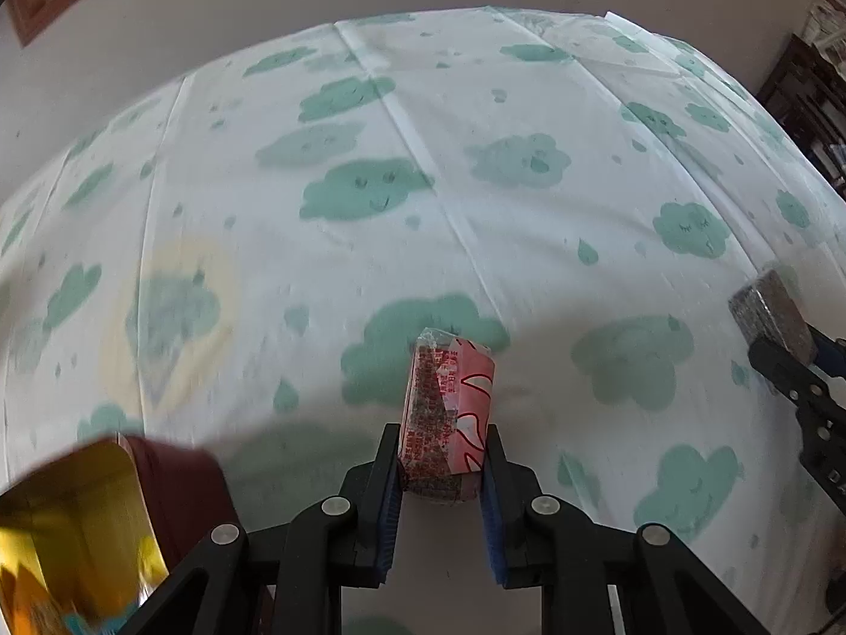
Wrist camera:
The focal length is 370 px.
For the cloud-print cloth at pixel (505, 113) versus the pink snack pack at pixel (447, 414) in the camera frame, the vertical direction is up.
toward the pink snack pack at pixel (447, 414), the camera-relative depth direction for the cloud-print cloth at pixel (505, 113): closer
